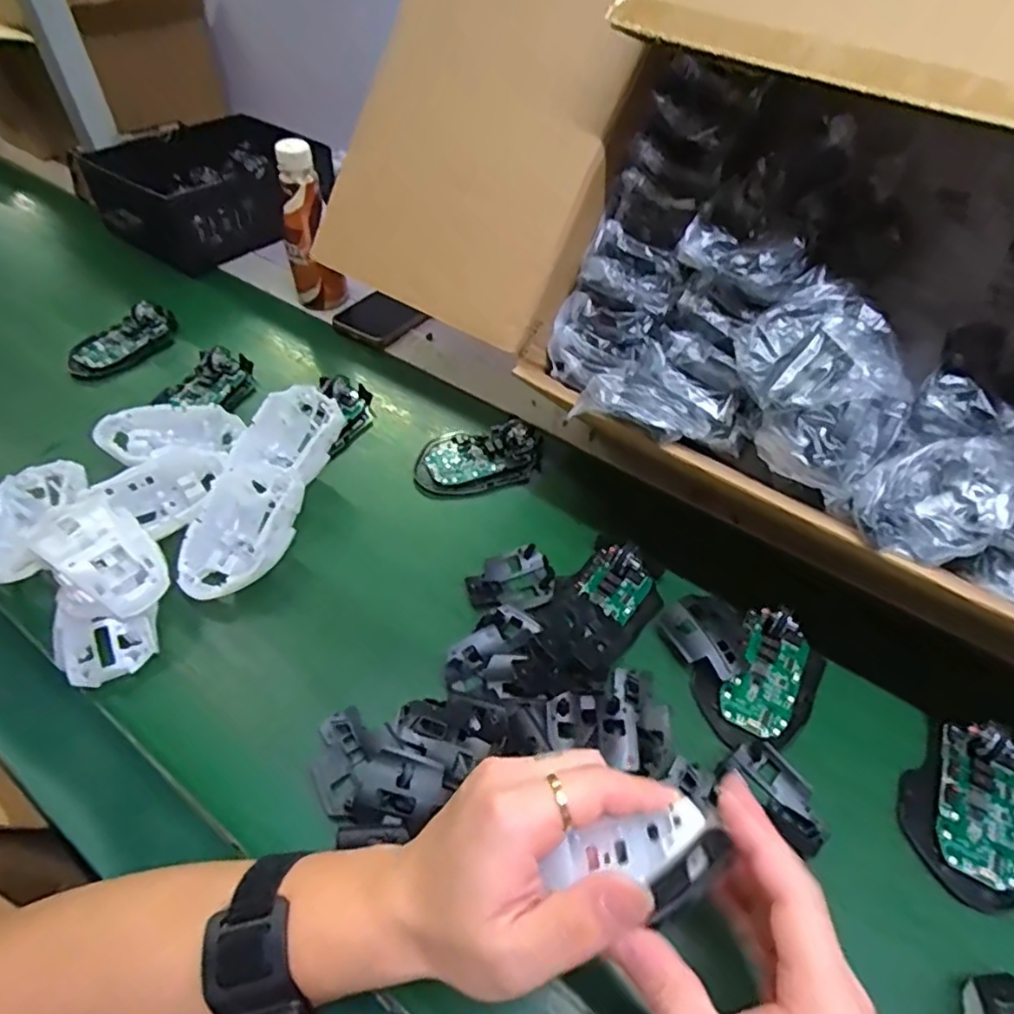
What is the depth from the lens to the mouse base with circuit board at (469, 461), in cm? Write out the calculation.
Edge pixels: (413, 474), (541, 444)
Real size across the line of sight ≈ 11.7 cm
Apparent size = √((541 − 413)² + (474 − 444)²) = 131 px
Focal length ≈ 630 px
Distance = focal length × real size ÷ apparent size = 630 × 11.7 ÷ 131 = 56.3 cm
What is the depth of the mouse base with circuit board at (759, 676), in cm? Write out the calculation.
Edge pixels: (778, 609), (778, 749)
Real size across the line of sight ≈ 9.5 cm
Apparent size = 749 − 609 = 140 px
Distance = focal length × real size ÷ apparent size = 630 × 9.5 ÷ 140 = 42.8 cm
